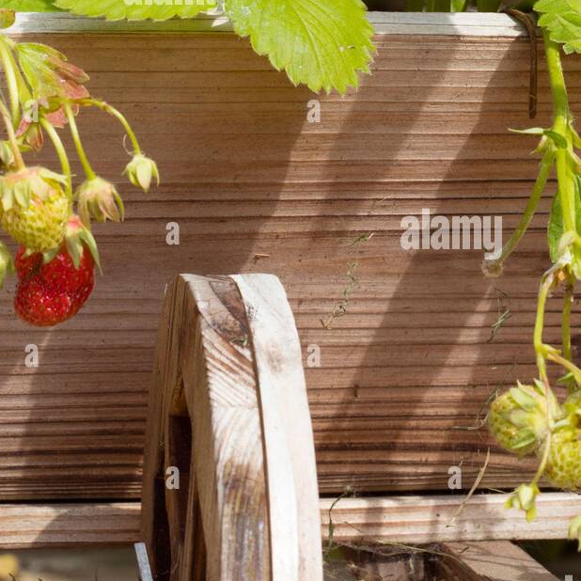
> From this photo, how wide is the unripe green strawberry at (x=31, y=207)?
Approximately 0.8 inches.
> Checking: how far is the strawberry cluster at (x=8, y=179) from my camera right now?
18.7 inches, roughly.
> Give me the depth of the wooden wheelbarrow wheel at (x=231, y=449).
About 18.3 inches from the camera.
